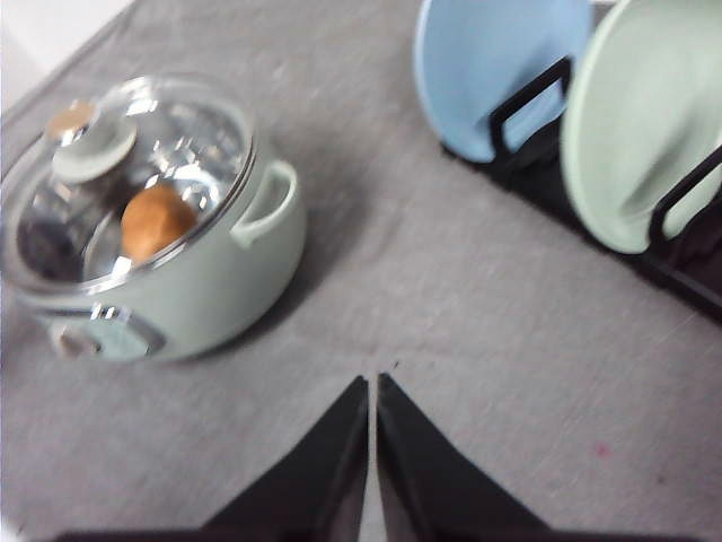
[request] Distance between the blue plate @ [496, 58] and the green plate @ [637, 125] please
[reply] Roughly 149 millimeters.
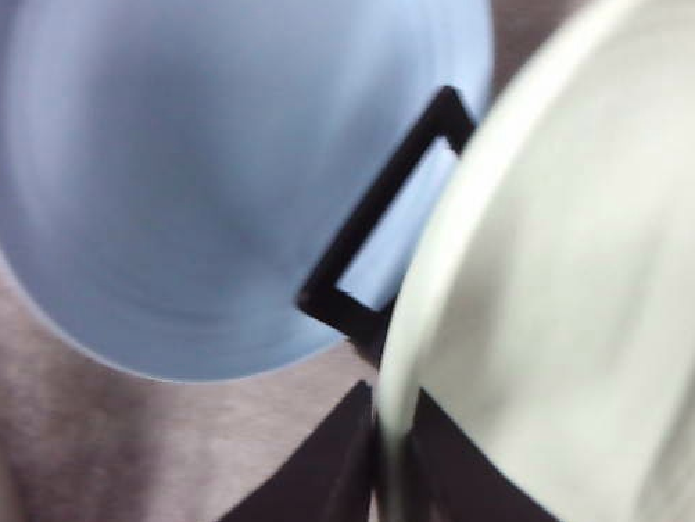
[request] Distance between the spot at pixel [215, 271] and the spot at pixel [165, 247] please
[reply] Roughly 24 millimeters.
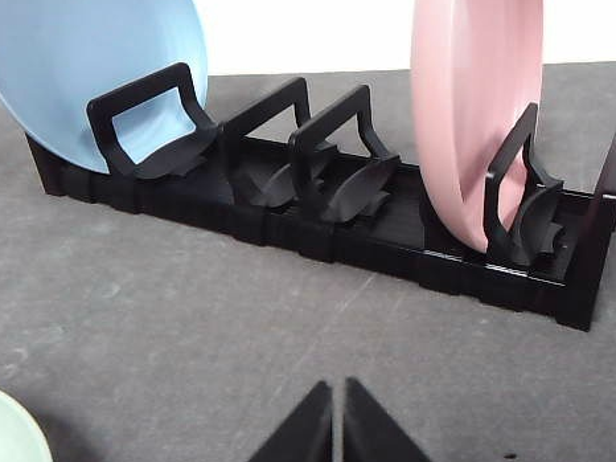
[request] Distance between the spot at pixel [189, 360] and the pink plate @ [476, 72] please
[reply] Roughly 240 millimeters.
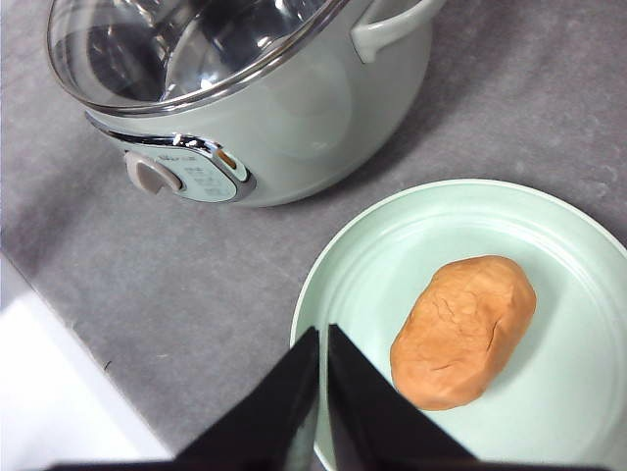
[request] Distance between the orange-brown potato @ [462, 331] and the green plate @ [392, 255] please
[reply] Roughly 91 millimeters.
